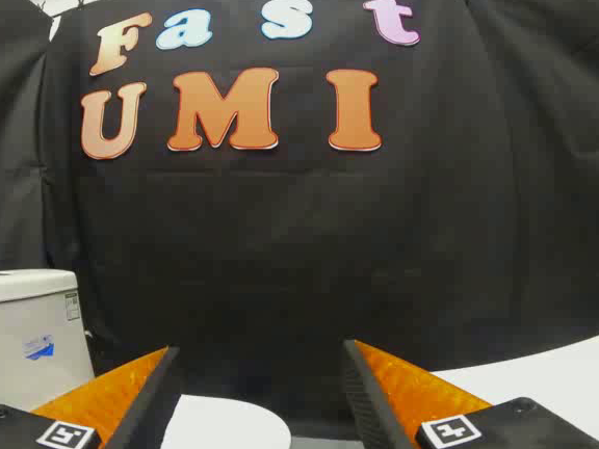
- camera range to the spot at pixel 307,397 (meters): 1.043
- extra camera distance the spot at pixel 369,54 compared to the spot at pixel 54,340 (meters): 0.584
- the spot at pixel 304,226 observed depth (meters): 1.040
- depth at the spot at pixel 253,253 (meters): 1.052
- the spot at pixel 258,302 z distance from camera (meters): 1.053
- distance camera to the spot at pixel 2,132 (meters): 0.954
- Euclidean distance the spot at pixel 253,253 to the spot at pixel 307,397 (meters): 0.614
